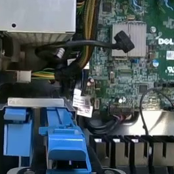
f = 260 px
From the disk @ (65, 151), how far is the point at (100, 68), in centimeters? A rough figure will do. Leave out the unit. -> 24
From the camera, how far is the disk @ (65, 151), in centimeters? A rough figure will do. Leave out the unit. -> 12
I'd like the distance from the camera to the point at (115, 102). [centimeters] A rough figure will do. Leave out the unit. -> 36
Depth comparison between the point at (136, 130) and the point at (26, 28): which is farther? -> point at (136, 130)
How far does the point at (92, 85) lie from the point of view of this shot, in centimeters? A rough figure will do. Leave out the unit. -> 35
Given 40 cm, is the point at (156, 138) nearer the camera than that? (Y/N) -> Y
